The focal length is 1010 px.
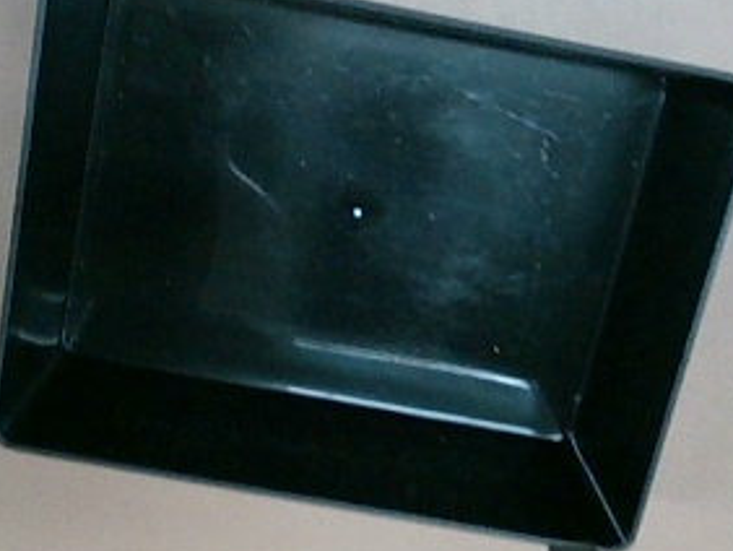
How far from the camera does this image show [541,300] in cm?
58.5

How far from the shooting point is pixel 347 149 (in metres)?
0.553

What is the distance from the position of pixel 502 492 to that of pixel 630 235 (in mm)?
158

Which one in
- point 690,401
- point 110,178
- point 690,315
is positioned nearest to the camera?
point 690,315

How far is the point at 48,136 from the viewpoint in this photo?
1.528 feet

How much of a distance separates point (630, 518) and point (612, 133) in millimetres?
202

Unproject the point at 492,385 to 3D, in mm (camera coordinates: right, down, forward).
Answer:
(73, 64, 601)

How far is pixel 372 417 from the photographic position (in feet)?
1.923

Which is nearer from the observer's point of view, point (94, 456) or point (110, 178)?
point (94, 456)

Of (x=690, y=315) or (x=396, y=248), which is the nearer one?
(x=690, y=315)

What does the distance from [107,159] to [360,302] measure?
6.45 inches

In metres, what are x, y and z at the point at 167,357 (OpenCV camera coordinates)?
(-0.116, 0.047, 0.589)

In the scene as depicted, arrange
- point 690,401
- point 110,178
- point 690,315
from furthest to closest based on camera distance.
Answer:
point 690,401 → point 110,178 → point 690,315

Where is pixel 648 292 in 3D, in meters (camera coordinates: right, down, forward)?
(0.147, 0.008, 0.536)

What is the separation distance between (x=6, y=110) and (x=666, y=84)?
35.9 centimetres

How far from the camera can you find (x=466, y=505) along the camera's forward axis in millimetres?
523

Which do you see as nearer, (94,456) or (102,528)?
(94,456)

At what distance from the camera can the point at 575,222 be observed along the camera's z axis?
57.1 cm

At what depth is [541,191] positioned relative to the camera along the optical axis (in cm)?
56.4

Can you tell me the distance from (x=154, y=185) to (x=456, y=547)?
287 mm

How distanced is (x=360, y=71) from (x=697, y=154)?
179 millimetres

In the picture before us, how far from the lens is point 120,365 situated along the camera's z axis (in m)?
0.585

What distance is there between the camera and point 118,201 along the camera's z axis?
1.831 ft
